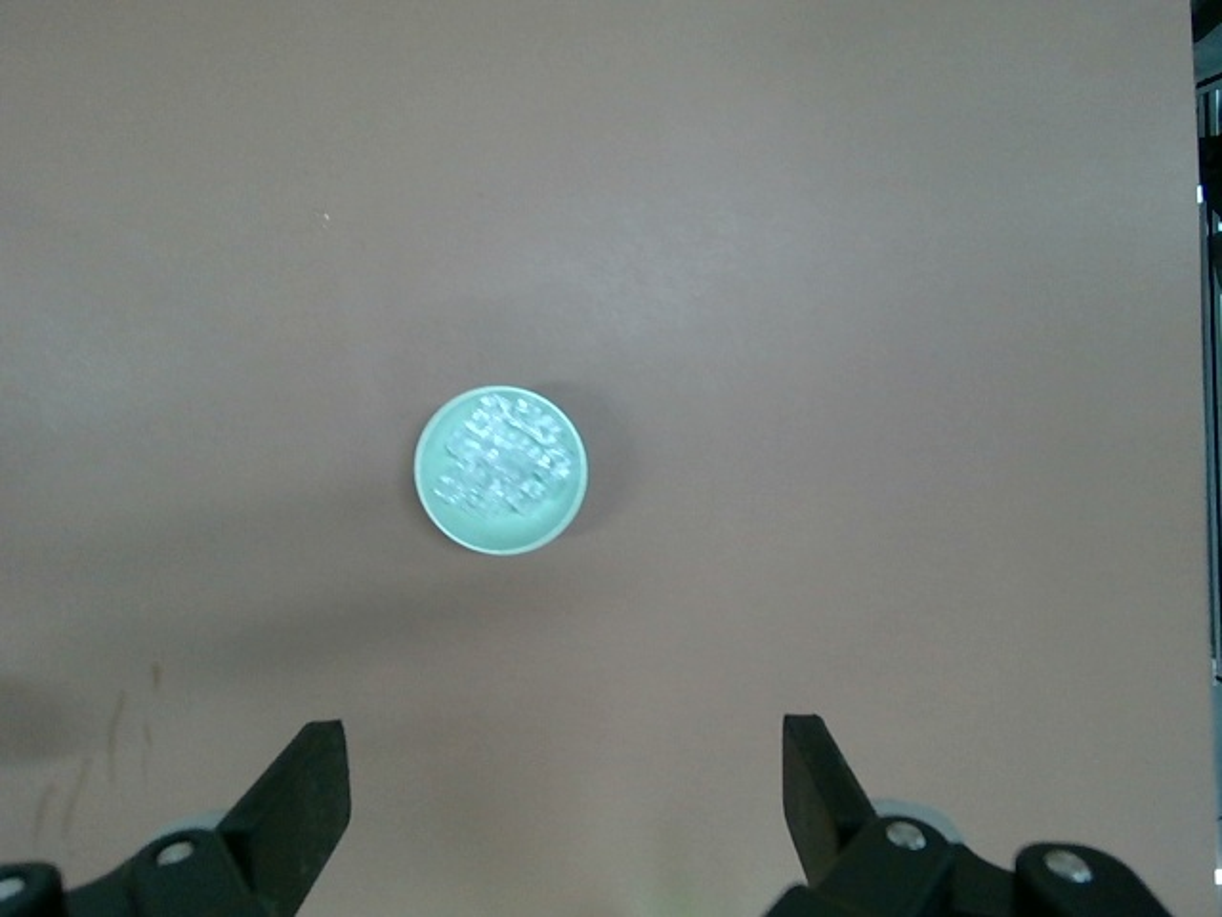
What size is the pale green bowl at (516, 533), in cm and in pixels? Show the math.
Actual span ~ 13.7 cm
Opposite edges: (415, 470), (587, 470)
Apparent span = 587 - 415 = 172 px
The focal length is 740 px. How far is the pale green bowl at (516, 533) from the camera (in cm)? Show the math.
Depth = focal length * actual span / apparent span = 740 * 13.7 / 172 = 58.9 cm
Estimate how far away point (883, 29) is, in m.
0.617
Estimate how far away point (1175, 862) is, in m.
0.752
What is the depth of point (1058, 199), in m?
0.648
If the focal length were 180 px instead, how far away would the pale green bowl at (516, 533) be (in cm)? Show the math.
Depth = focal length * actual span / apparent span = 180 * 13.7 / 172 = 14.3 cm
